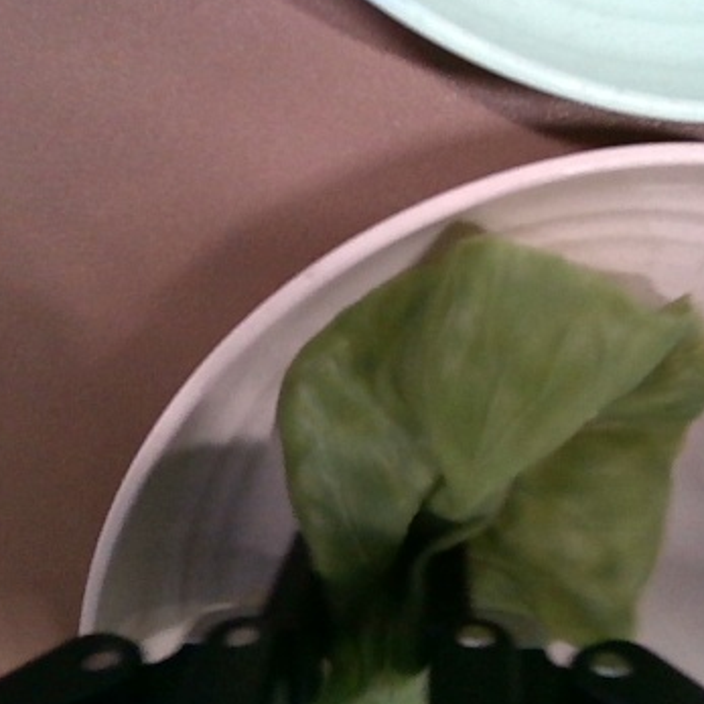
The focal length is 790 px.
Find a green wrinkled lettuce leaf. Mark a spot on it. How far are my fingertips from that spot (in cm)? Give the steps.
Where the fingertips would meet: at (379, 602), depth ≈ 16.4 cm
Green wrinkled lettuce leaf: at (500, 406), depth ≈ 12.7 cm
Ahead = object depth − fingertip depth = 12.7 − 16.4 = -3.7 cm
Right of the fingertips ≈ 2.2 cm
Down from the fingertips ≈ -4.6 cm
Straight-line distance = √(ahead² + right² + down²) = √((-3.7)² + 2.2² + (-4.6)²) = 6.3 cm
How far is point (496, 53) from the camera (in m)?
0.110
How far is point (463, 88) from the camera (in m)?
0.133
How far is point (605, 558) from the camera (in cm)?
14.3
